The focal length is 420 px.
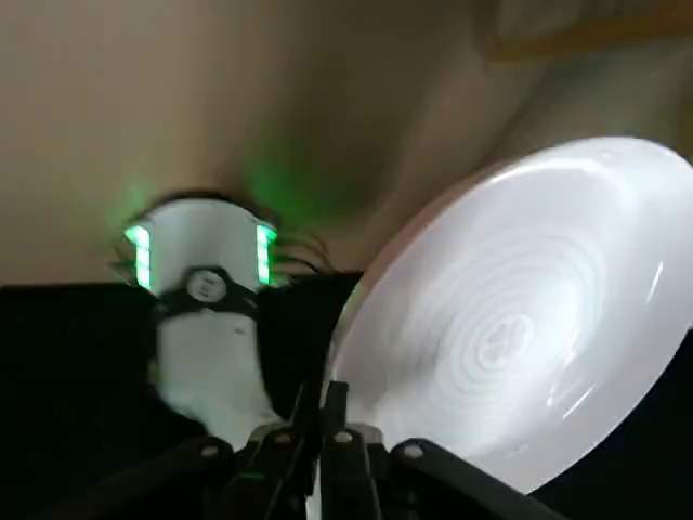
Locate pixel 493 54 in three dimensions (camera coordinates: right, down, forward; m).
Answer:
(0.134, -0.195, 0.385)

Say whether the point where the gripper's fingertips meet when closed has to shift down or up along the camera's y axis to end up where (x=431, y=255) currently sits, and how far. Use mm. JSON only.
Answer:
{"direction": "up", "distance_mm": 55}

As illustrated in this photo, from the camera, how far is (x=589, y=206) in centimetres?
17.2

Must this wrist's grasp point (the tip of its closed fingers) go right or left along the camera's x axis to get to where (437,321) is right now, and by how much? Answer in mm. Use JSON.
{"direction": "right", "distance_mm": 48}

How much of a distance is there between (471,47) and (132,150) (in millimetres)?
341

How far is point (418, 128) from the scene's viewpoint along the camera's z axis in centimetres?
46.8

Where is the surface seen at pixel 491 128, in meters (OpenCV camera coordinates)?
(0.167, -0.161, 0.489)

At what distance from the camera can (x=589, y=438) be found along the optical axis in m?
0.229

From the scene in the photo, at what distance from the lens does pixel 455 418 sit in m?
0.215

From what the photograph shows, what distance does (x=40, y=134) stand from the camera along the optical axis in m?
0.380

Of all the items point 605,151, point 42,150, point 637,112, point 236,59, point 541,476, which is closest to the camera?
point 605,151

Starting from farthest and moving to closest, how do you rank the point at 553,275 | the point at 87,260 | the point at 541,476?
the point at 87,260 > the point at 541,476 > the point at 553,275

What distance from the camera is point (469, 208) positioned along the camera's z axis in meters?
0.148

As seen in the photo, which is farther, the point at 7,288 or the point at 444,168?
the point at 7,288

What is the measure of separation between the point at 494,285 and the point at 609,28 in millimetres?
223

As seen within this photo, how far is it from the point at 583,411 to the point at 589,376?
21 mm

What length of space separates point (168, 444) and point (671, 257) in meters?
0.549

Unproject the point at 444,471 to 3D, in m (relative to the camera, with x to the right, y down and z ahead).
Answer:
(0.022, 0.046, 0.094)

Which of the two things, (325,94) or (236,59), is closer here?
(236,59)

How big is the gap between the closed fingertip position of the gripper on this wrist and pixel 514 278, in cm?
9.9

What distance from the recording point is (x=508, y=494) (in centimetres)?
8.7

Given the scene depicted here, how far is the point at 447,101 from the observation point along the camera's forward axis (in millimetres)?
438

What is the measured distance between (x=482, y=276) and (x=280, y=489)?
124mm

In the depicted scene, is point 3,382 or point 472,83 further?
point 3,382

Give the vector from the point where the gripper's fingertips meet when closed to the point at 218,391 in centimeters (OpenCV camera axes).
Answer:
(-12.6, 7.9, 27.7)

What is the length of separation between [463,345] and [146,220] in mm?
443

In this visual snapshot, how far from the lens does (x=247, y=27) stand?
1.069 ft
